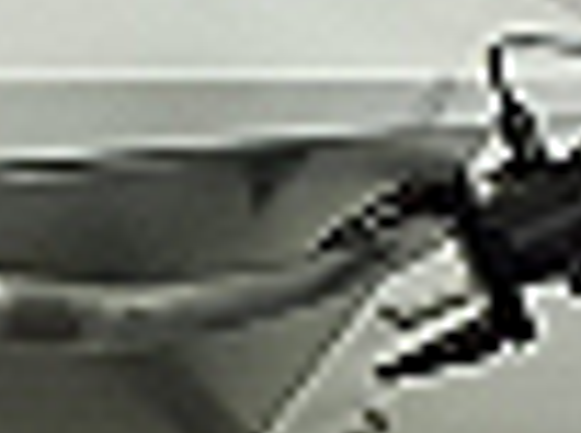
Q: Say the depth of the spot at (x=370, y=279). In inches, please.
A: 24.6 inches
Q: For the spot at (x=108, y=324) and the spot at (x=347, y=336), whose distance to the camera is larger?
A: the spot at (x=347, y=336)
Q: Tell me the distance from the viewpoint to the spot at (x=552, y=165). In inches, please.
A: 26.4 inches
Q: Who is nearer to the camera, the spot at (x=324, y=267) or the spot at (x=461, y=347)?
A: the spot at (x=324, y=267)
